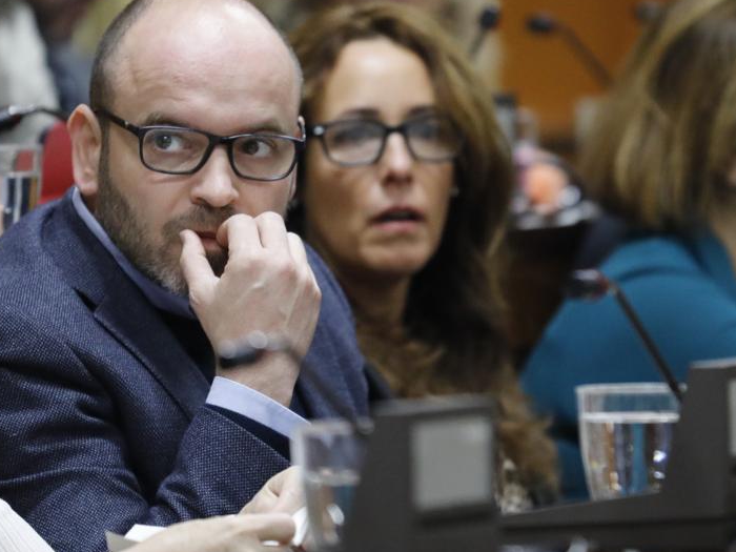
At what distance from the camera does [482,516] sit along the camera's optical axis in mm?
2875

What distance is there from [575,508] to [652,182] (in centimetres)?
342

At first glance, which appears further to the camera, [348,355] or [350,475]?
[348,355]

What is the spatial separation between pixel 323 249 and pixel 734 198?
100cm

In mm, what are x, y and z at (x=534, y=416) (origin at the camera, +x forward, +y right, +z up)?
(6497, 285, -241)

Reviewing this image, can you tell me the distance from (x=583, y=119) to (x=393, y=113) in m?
3.98

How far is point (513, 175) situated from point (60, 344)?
2.12 meters

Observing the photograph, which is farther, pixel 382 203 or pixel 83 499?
pixel 382 203

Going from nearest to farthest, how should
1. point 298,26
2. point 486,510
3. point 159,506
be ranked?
point 486,510, point 159,506, point 298,26

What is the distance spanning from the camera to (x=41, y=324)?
4.46 meters

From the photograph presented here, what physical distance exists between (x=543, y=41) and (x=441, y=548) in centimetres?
1062

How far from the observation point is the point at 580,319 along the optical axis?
21.4 feet

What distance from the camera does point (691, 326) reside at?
21.0ft

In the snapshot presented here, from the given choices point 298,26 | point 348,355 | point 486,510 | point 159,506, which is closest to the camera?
point 486,510

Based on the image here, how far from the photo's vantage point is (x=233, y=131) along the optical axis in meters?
4.75

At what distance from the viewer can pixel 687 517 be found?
331 cm

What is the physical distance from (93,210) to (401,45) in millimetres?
1434

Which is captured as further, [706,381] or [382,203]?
[382,203]

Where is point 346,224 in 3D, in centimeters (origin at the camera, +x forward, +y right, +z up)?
(609, -3, 8)

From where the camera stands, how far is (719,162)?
6752 millimetres

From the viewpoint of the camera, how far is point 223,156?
4.72m

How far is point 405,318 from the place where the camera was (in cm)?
647

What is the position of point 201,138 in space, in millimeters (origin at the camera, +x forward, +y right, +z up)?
(4738, -208, 172)
